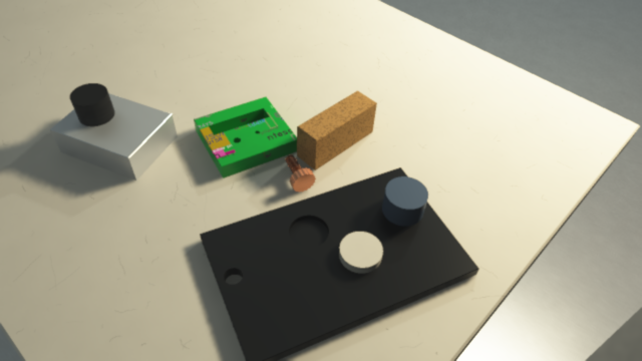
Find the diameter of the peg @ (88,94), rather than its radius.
0.035 metres.
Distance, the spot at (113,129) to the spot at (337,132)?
0.218 metres.
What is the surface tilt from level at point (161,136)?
90°.
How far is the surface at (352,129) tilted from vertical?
0°.
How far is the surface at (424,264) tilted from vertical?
90°.
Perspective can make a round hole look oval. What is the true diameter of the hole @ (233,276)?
0.015 metres.
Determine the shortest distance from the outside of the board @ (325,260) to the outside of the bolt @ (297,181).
0.016 metres.
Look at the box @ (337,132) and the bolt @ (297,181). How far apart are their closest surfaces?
0.010 metres.
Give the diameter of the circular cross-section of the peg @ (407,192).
0.038 metres.
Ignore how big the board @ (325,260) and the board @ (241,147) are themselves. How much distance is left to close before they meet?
0.063 metres.
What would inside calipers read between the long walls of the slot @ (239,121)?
0.016 metres.
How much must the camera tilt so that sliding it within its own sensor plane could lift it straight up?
48°.
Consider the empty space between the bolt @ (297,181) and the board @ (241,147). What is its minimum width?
0.015 metres.
